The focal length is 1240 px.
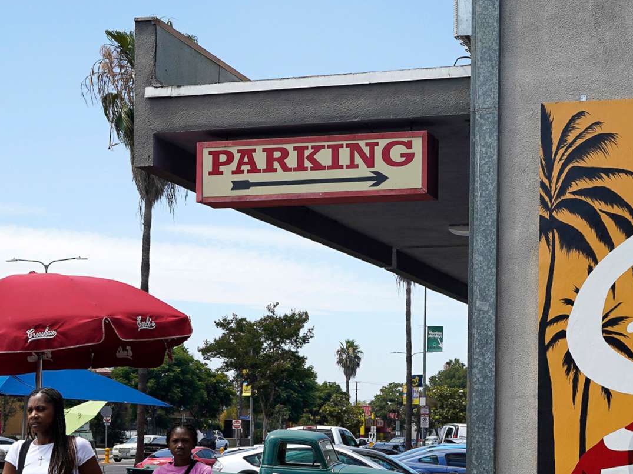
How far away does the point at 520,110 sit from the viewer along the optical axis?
8515 mm

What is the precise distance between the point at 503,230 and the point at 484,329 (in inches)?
27.6

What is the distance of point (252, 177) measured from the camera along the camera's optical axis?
958 cm

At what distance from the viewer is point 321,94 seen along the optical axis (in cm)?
945

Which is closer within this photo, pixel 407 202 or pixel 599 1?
pixel 599 1

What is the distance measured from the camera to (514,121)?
852cm

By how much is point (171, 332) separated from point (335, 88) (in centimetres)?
220

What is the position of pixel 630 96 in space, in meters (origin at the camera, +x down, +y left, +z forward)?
(-0.95, -2.12, 8.27)

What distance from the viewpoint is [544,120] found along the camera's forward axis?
27.6ft

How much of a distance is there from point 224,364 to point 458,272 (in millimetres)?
47732

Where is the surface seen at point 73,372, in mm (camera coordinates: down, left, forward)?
(1583, 2806, 14555)

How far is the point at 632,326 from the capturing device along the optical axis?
8.00 meters

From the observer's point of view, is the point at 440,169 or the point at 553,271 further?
the point at 440,169

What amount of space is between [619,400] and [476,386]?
96 centimetres

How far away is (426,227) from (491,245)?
477 centimetres

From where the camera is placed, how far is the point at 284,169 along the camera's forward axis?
9.49 m

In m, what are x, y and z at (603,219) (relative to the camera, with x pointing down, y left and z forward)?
(-0.12, -1.92, 8.17)

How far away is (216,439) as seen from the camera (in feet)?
238

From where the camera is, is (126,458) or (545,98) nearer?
(545,98)

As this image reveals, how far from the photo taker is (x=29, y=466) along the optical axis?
7.05 meters

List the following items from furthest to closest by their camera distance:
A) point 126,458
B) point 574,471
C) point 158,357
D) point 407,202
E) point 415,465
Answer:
point 126,458 → point 415,465 → point 407,202 → point 158,357 → point 574,471

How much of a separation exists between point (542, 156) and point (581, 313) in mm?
1112

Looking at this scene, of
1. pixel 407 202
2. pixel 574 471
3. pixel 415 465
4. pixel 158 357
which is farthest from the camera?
pixel 415 465
